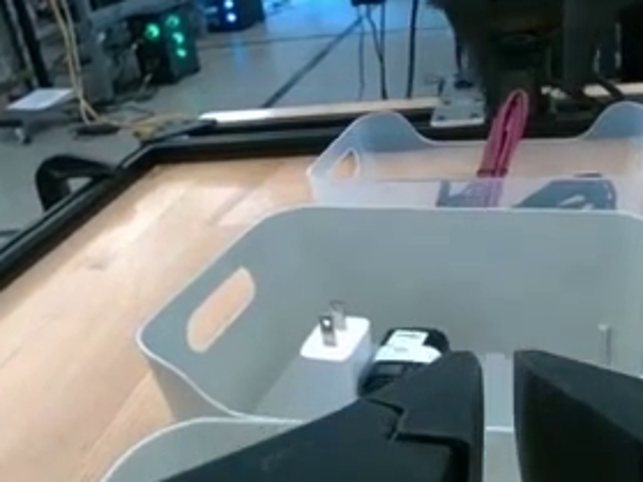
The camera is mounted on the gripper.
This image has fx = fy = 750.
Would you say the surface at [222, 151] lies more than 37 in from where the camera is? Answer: no
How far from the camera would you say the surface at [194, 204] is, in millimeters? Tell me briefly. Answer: Measured from the camera, the surface at [194, 204] is 653 mm away.
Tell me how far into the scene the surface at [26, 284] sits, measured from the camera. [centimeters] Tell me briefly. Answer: From the lens, the surface at [26, 284] is about 55 cm away.
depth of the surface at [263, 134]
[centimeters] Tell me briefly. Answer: From the viewpoint of this photo, the surface at [263, 134] is 75 cm away.
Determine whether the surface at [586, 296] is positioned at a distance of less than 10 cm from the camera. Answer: no
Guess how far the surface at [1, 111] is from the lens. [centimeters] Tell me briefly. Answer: From the lens, the surface at [1, 111] is about 400 cm away.
